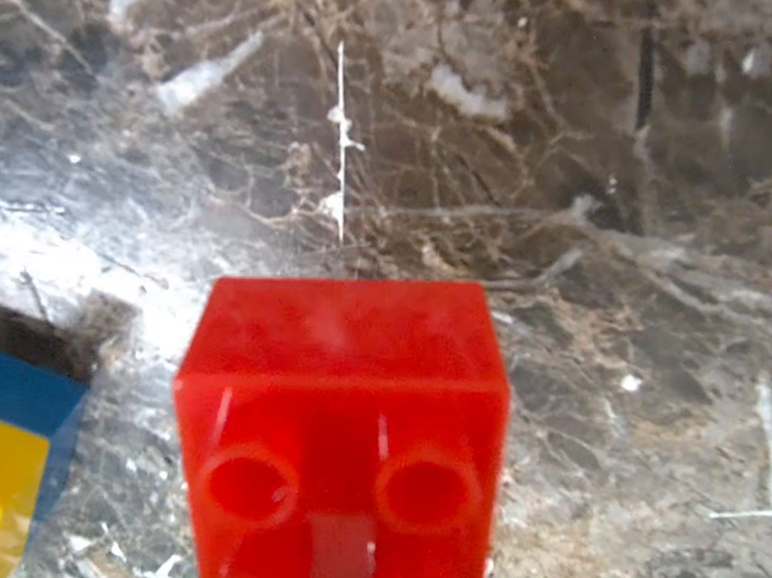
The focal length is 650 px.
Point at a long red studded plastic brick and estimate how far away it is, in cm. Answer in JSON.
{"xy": [342, 386], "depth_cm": 6.2}
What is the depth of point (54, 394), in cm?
14.3
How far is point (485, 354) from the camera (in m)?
0.066
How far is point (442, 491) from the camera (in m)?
0.067
